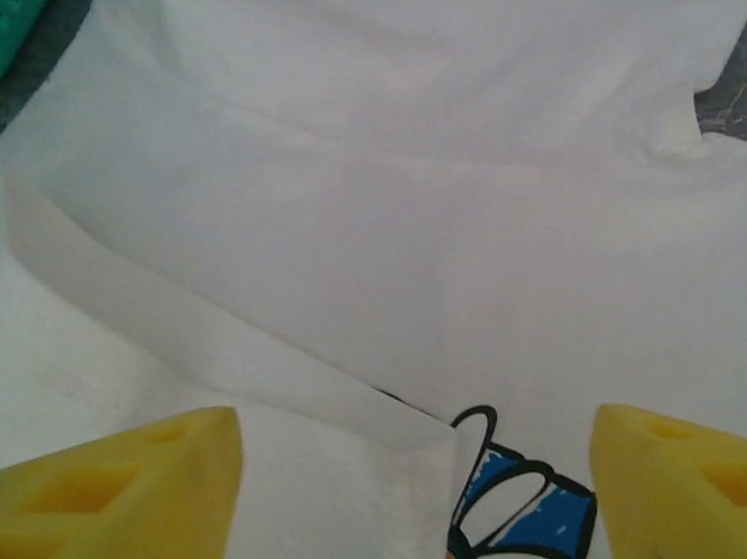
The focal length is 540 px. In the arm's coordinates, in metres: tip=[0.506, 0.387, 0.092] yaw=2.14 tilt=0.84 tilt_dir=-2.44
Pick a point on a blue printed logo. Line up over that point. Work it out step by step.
Blue printed logo: pixel (513, 515)
Going straight down, the gripper lands at: (450, 435)
Gap right in the image ≈ 0.016 m
Gap up in the image ≈ -0.020 m
Image right, in the arm's axes = (cos(yaw), sin(yaw)) = (cos(2.14), sin(2.14)) = (-0.539, 0.842)
Image up, in the arm's axes = (-sin(yaw), cos(yaw)) = (-0.842, -0.539)
Move = gap right · image right + gap up · image up = 0.016 · (-0.539, 0.842) + (-0.020) · (-0.842, -0.539) = (0.008, 0.024) m
New position = tip + move = (0.506, 0.387) + (0.008, 0.024) = (0.514, 0.411) m
Length of the move = √(0.008² + 0.024²) = 0.025 m
Lined up before moving (within 0.02 m)? 0.025 ≥ 0.02, so no
